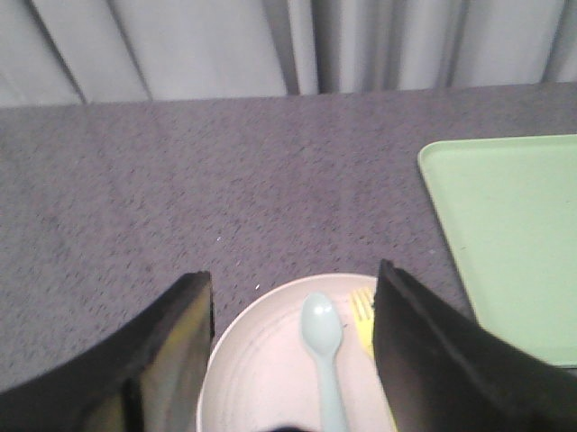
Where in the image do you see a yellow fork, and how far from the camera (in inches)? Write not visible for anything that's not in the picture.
<362, 316>, 13.9 inches

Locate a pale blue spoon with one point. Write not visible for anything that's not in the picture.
<323, 346>

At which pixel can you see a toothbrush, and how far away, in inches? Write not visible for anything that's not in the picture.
not visible

